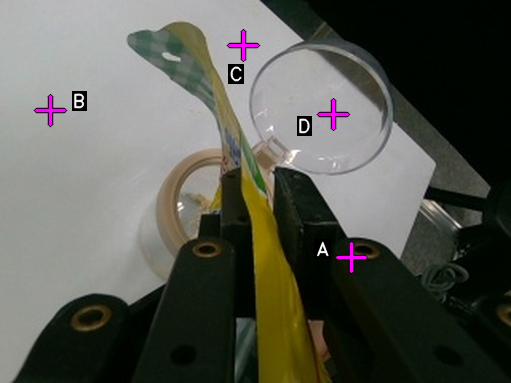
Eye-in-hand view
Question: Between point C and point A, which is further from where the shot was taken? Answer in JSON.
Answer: {"result": "point C"}

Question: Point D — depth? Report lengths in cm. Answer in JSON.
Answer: {"result_cm": 19.8}

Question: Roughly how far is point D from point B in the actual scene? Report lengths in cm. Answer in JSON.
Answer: {"result_cm": 22.2}

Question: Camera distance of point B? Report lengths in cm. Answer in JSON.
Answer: {"result_cm": 26.8}

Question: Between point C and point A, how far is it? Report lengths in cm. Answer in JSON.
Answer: {"result_cm": 35.4}

